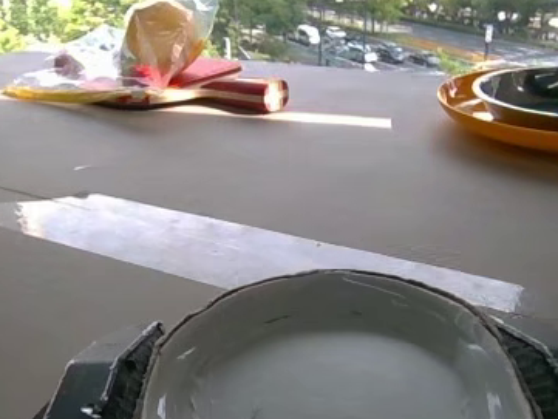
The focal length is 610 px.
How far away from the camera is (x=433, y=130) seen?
46.4cm

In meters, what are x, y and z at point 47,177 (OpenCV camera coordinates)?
(-0.157, -0.022, 0.413)

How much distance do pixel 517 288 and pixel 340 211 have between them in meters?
0.11

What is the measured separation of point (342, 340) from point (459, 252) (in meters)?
0.22

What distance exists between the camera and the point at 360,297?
8.8 centimetres

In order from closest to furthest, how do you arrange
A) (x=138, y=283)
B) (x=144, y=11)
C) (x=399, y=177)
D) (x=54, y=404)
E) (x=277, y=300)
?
(x=54, y=404)
(x=277, y=300)
(x=138, y=283)
(x=399, y=177)
(x=144, y=11)

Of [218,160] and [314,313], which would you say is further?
[218,160]

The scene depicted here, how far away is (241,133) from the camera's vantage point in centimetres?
48.2

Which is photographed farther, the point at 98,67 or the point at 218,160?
the point at 98,67

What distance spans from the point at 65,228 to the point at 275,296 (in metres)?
0.28

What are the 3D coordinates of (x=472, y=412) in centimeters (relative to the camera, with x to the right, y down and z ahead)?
(2.2, 2.3, 7.0)

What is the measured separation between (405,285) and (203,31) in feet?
1.77

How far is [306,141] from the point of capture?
453 mm

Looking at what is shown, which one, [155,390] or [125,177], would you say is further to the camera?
[125,177]

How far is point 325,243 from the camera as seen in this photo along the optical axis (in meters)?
0.31

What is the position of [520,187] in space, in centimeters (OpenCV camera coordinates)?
(13.7, -1.2, 35.8)

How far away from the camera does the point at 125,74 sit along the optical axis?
584 millimetres

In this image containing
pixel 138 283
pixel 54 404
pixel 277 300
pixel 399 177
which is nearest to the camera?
pixel 54 404

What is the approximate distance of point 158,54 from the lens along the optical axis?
56.8 cm

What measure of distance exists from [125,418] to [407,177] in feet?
1.08

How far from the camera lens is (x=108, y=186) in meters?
0.39

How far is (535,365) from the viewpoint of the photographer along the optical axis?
74mm

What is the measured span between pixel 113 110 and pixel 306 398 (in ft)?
1.71
